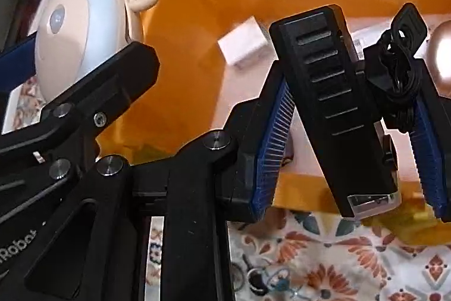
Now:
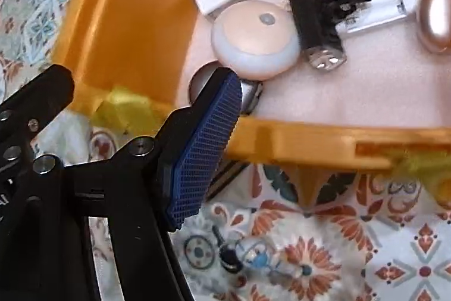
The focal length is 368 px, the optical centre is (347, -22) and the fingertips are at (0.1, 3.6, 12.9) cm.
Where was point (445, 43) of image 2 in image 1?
out of view
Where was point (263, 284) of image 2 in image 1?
out of view
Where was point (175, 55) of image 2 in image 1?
[207, 102]
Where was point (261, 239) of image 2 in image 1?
[285, 265]
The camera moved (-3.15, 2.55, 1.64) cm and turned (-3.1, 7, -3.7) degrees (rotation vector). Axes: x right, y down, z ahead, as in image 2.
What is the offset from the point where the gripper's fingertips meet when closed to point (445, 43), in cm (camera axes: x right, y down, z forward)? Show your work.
Same point in image 1: out of view, so can't triangulate
Estimated depth ~ 27.5 cm
Right of the camera ~ 7.6 cm
Down from the camera ~ 5.0 cm
From the fingertips = (right, down, depth) - fingertips = (7.6, 5.0, 27.5) - (0.1, 3.6, 12.9) = (7.5, 1.4, 14.6) cm
Between the fingers? no
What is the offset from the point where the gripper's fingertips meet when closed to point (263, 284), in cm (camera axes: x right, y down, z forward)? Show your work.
Same point in image 1: out of view, so can't triangulate
Estimated depth ~ 21.2 cm
Right of the camera ~ -6.7 cm
Down from the camera ~ 24.4 cm
From the fingertips = (right, down, depth) - fingertips = (-6.7, 24.4, 21.2) - (0.1, 3.6, 12.9) = (-6.8, 20.8, 8.3) cm
Between the fingers? no
